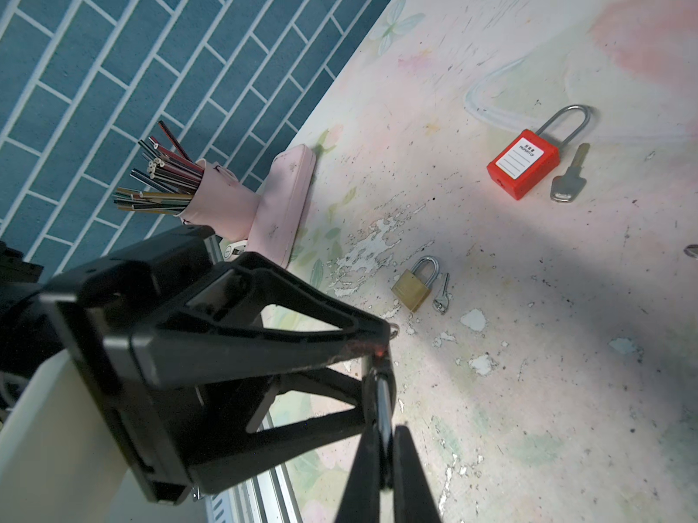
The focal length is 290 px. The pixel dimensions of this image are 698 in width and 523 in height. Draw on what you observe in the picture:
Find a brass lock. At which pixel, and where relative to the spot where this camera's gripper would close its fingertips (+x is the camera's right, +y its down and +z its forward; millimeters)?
(413, 286), offset (56, -30, 194)

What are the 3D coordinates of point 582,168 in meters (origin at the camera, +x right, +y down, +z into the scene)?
(0.196, -0.073, 0.228)

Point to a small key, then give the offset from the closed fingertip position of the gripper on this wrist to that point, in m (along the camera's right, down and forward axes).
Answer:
[443, 300], offset (0.080, -0.019, 0.177)

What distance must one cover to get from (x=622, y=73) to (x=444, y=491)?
1.174 ft

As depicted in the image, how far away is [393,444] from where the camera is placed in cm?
8.5

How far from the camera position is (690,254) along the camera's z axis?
164 mm

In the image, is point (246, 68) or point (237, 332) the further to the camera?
point (246, 68)

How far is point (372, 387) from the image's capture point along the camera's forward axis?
106 mm

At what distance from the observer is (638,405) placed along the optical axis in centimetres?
15.9

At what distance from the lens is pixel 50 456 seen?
95 millimetres

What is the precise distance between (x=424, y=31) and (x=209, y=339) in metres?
0.505

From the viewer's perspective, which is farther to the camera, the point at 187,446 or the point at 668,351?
the point at 668,351

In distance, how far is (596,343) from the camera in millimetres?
183

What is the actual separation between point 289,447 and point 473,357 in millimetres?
171

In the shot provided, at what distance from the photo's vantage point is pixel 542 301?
0.701 ft

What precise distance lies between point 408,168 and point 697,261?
267 millimetres

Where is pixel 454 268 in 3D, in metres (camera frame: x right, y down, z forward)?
(0.103, 0.007, 0.273)

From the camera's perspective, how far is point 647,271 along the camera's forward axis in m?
0.178

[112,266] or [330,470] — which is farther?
[330,470]
